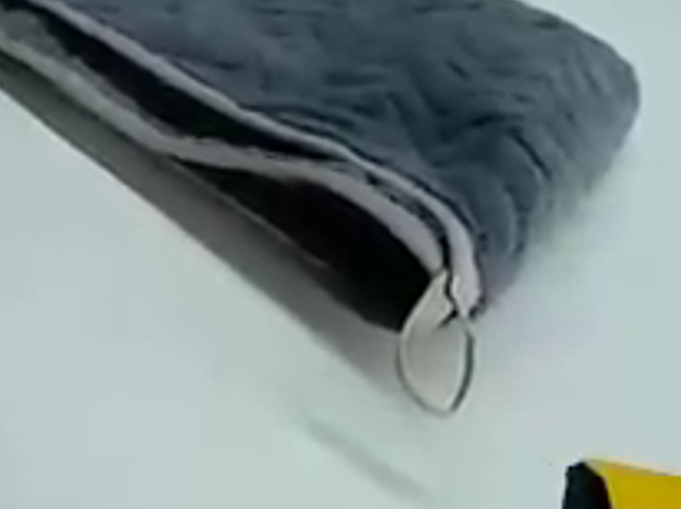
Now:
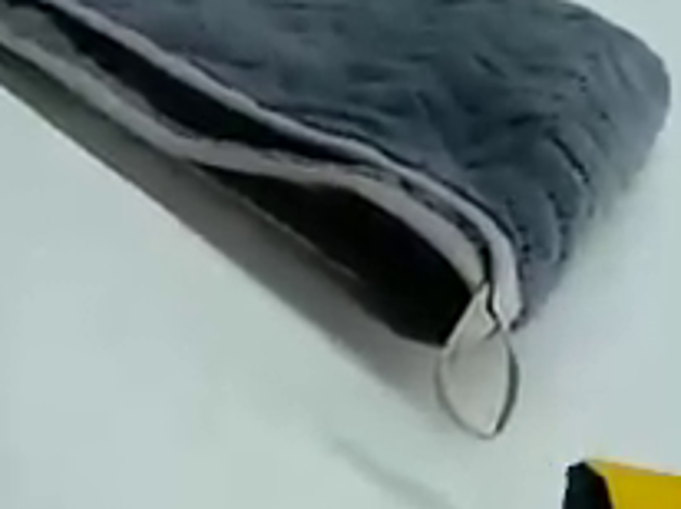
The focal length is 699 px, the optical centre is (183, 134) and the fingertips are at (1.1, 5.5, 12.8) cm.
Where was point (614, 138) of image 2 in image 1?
[579, 139]
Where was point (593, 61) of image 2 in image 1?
[563, 66]
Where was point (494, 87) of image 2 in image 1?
[461, 89]
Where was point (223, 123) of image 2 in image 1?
[204, 122]
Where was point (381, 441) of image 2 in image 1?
[352, 424]
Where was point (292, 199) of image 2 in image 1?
[269, 194]
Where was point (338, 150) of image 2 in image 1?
[310, 146]
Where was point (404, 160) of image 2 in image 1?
[372, 156]
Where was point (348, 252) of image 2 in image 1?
[320, 244]
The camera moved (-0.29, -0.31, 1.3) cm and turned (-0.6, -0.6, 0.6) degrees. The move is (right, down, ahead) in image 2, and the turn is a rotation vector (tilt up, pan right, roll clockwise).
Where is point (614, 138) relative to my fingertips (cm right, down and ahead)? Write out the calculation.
Same point in image 1: (579, 139)
Lens distortion: too large to triangulate
Depth by eye ~ 18.9 cm
Right of the camera ~ 13.5 cm
Down from the camera ~ 0.1 cm
Offset = (right, down, depth) - fingertips = (13.5, 0.1, 18.9) - (1.1, 5.5, 12.8) = (12.4, -5.4, 6.1) cm
Between the fingers? no
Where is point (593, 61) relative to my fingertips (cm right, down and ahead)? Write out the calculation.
Same point in image 1: (563, 66)
Lens distortion: too large to triangulate
Depth by eye ~ 21.5 cm
Right of the camera ~ 14.4 cm
Down from the camera ~ -2.6 cm
Offset = (right, down, depth) - fingertips = (14.4, -2.6, 21.5) - (1.1, 5.5, 12.8) = (13.3, -8.1, 8.7) cm
Between the fingers? no
